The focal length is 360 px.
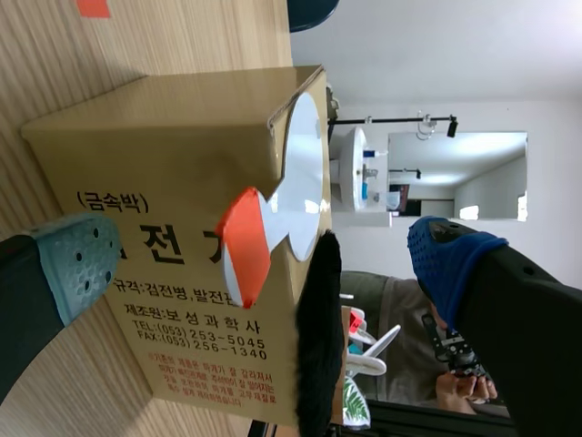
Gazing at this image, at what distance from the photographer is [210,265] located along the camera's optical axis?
146mm

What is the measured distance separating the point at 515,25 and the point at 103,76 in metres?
1.913

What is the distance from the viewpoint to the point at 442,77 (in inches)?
81.47

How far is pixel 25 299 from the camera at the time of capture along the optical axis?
0.076m

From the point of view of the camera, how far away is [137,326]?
18.4cm

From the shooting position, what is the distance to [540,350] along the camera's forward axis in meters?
0.067

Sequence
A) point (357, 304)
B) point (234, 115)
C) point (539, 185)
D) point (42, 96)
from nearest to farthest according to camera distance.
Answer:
point (234, 115)
point (42, 96)
point (357, 304)
point (539, 185)

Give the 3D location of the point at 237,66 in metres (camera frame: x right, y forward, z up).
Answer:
(-0.056, 0.335, 0.141)

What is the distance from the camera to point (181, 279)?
155 millimetres

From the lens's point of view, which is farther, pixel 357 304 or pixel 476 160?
pixel 476 160

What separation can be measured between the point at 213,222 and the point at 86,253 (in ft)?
0.152

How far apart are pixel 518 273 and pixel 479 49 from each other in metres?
2.078

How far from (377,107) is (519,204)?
1156 mm

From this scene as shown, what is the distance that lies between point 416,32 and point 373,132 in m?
0.950

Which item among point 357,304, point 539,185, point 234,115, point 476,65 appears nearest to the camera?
point 234,115

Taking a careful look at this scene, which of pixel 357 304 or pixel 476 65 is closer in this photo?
pixel 357 304

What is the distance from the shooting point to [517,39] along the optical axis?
1.656 m

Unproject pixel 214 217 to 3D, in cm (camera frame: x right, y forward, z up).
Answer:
(-3.0, 13.1, 0.0)

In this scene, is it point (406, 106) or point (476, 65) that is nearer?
point (476, 65)

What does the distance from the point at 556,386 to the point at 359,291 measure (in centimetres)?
107.4

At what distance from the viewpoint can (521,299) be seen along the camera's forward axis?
0.072 meters

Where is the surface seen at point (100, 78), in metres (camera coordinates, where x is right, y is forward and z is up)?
(-0.097, 0.174, 0.068)

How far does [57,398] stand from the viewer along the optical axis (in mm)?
157
